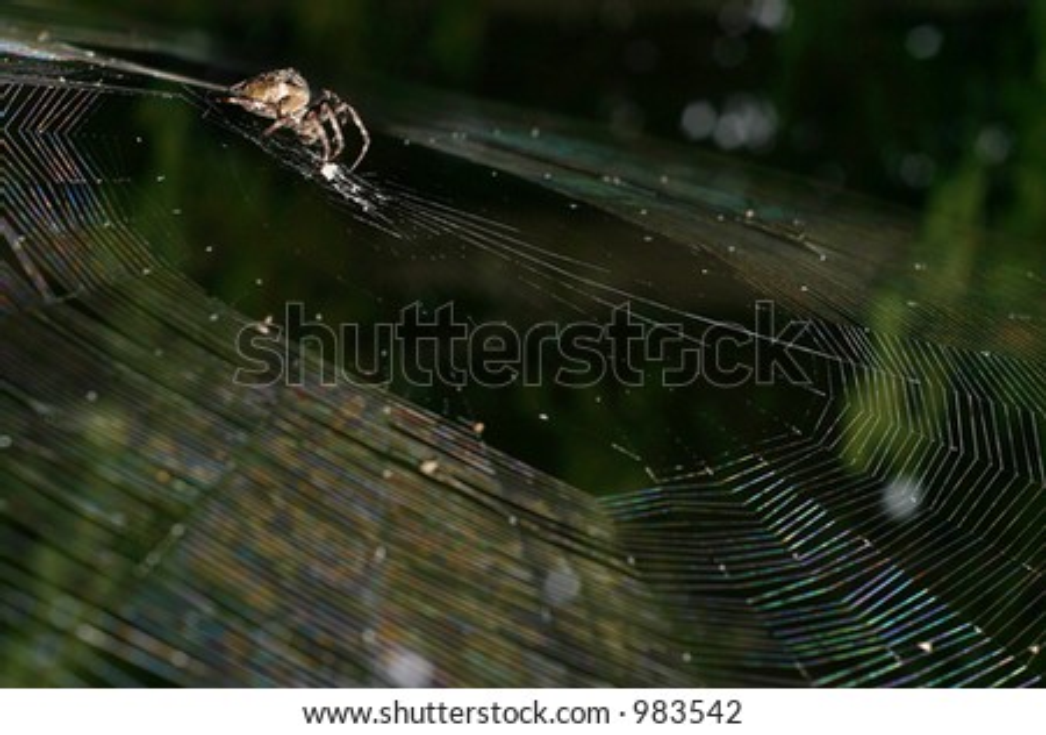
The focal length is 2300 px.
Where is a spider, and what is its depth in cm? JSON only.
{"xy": [301, 110], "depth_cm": 31.9}
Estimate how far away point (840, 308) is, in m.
0.298
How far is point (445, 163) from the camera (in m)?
0.329
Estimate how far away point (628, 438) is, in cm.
31.0
